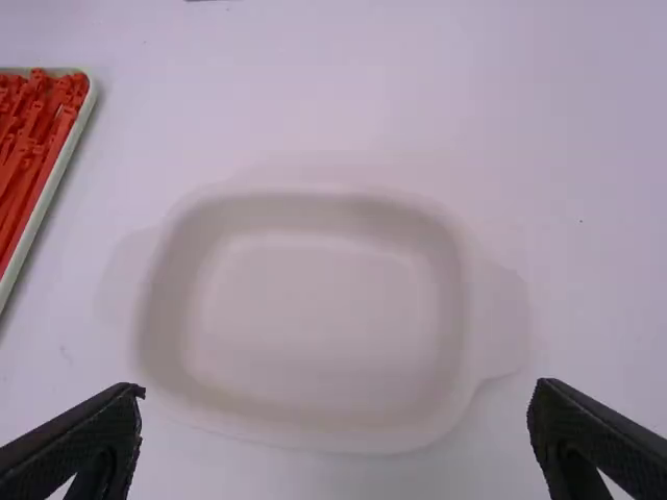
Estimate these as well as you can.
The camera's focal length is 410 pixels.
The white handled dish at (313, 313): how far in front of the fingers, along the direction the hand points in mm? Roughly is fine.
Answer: Close to 146 mm.
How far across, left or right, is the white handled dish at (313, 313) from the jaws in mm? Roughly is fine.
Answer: 15 mm left or so.
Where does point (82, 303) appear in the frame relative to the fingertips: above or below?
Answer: In the frame, point (82, 303) is above the fingertips.
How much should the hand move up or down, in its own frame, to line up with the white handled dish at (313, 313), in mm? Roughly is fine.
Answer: Go 73 mm down.
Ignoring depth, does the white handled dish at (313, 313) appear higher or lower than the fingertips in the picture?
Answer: In the picture, the white handled dish at (313, 313) appears higher than the fingertips.
